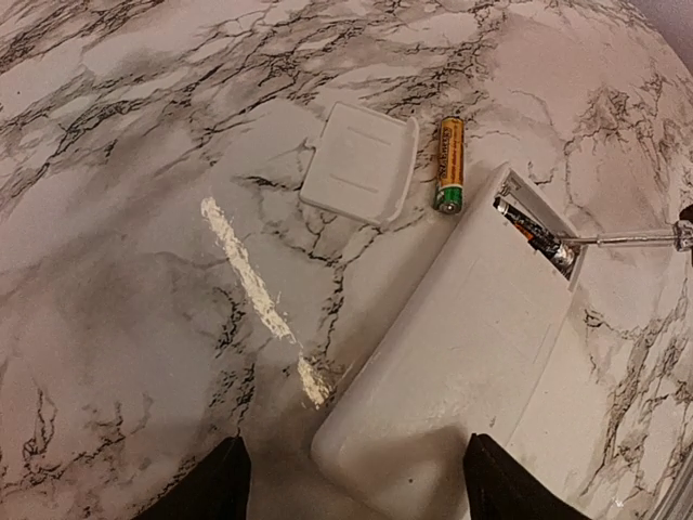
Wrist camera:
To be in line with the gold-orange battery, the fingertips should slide 0.037 m right.
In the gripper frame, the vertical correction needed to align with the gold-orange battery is 0.073 m up.
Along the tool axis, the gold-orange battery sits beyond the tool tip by 0.081 m.
